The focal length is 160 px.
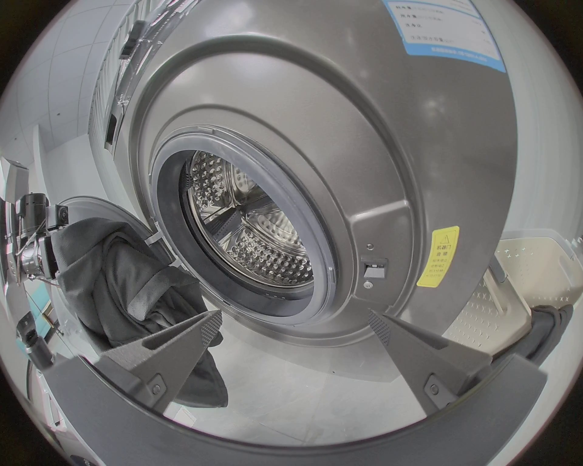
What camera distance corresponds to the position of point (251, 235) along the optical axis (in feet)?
1.90

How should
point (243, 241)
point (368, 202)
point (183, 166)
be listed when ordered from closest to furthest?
point (368, 202)
point (183, 166)
point (243, 241)

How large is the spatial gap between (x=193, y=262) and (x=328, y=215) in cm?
31.6

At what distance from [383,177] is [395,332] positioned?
0.288ft

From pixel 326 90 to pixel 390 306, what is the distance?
0.595ft

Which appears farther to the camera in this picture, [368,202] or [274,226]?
[274,226]

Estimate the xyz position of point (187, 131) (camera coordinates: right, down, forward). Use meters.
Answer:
(-0.099, -0.097, 0.117)

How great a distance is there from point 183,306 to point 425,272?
11.44 inches

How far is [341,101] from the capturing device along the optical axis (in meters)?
0.07

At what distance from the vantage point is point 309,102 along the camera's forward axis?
0.244ft

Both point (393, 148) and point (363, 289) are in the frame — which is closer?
point (393, 148)

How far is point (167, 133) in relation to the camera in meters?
0.13

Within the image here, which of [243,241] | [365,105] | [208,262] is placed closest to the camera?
[365,105]

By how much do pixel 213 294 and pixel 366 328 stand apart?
0.31 meters

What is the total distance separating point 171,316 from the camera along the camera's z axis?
0.544 ft

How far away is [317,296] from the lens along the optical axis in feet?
0.55

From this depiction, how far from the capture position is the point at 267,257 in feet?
1.59

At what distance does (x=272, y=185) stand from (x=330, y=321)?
18.3 cm

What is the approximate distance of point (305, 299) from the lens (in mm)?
259

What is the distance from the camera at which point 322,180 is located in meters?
0.10

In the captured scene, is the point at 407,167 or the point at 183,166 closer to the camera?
the point at 407,167

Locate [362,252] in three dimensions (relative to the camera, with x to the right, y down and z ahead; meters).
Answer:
(0.056, 0.016, 0.119)

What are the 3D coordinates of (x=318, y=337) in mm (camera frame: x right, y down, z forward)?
(44, 176, 231)
